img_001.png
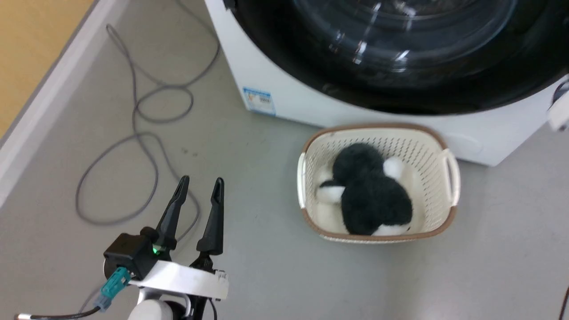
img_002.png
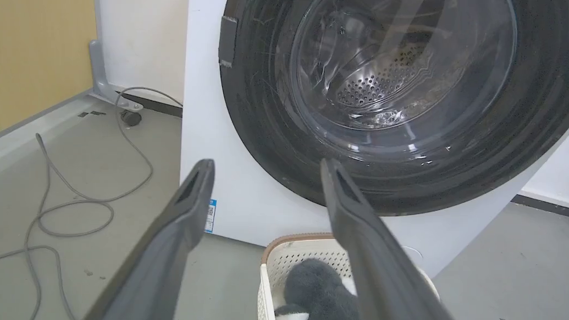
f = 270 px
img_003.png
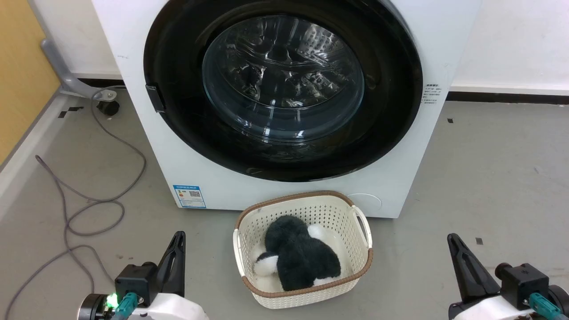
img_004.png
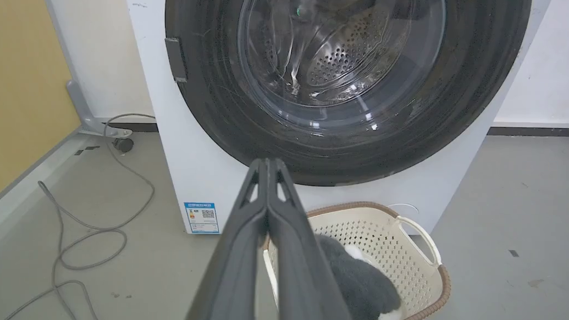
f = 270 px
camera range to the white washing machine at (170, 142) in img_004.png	49.9 centimetres
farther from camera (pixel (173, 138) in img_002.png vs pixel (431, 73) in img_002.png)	Pixel (173, 138) in img_002.png
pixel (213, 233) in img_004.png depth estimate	66.7 centimetres
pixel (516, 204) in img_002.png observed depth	113.6 centimetres
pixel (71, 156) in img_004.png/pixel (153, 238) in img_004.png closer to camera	Pixel (153, 238) in img_004.png
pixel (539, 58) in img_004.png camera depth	96.0 centimetres
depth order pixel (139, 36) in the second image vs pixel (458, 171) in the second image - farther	Pixel (139, 36) in the second image
